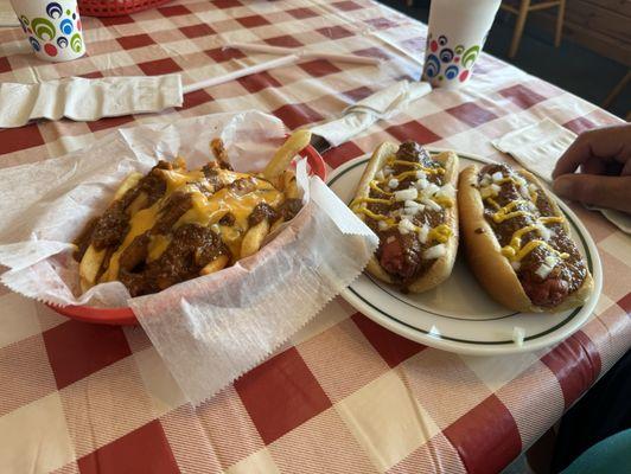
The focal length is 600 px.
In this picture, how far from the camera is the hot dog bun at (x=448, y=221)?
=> 55 cm
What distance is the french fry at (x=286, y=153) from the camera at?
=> 56 cm
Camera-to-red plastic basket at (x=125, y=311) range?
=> 43 cm
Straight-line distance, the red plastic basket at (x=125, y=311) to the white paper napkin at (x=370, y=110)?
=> 44 cm
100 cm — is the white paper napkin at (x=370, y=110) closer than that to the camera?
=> Yes
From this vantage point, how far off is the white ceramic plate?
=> 53 cm
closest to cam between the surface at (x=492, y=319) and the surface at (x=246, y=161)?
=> The surface at (x=492, y=319)
